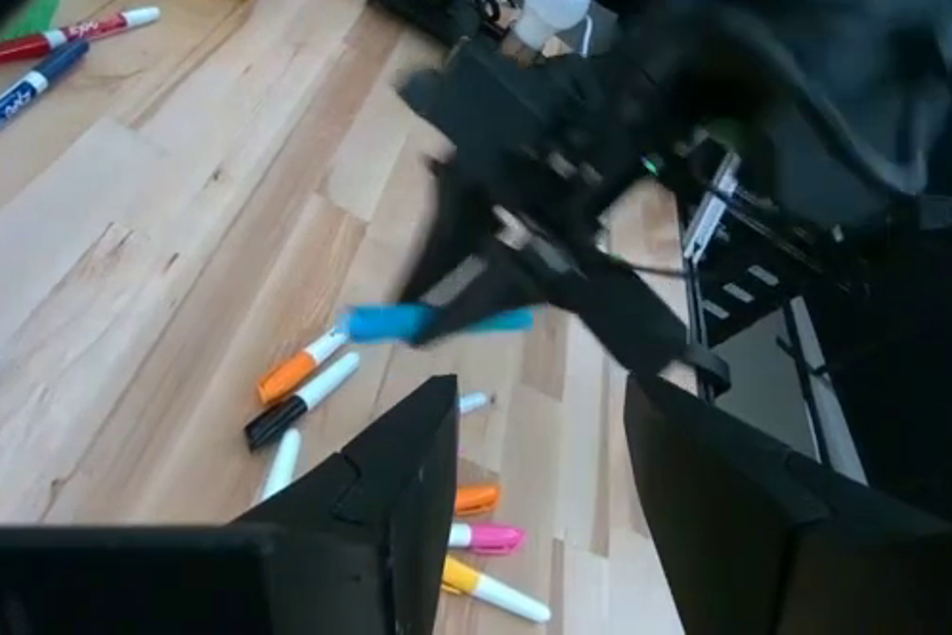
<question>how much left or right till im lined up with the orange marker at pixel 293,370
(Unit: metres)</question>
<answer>0.120 left</answer>
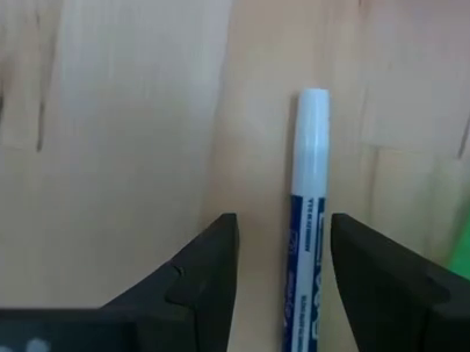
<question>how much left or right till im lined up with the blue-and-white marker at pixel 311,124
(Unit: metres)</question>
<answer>0.009 right</answer>
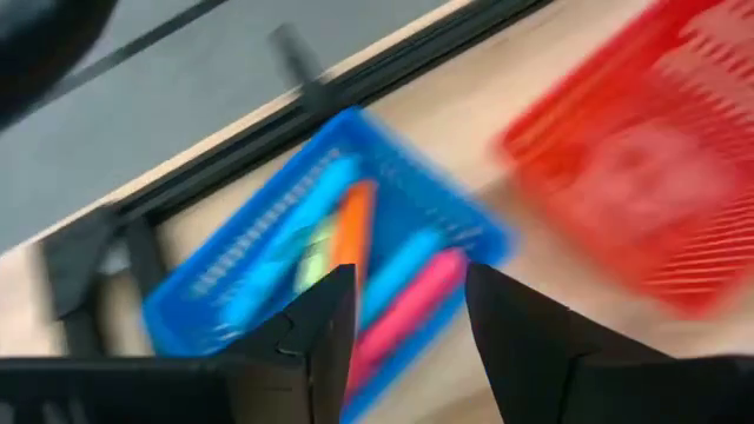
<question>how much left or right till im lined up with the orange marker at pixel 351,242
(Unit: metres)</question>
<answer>0.026 left</answer>
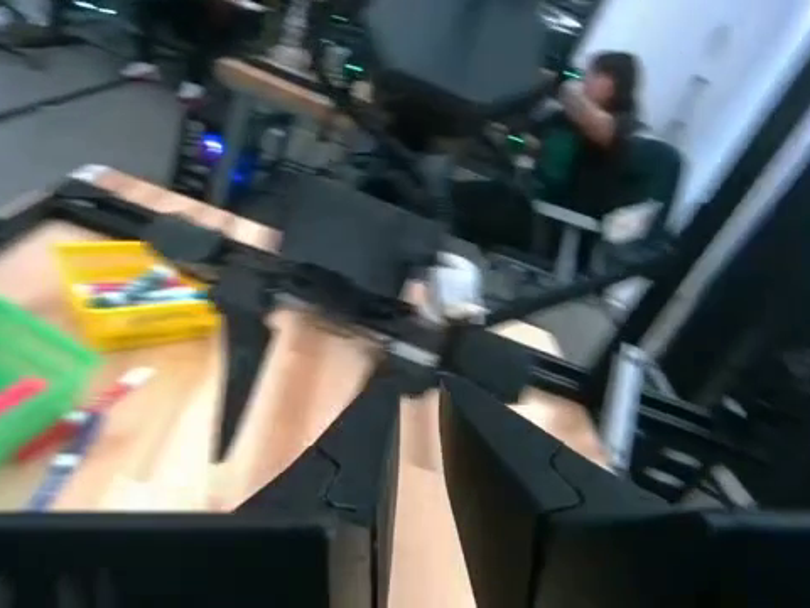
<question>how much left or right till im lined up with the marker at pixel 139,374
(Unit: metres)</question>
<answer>0.221 left</answer>
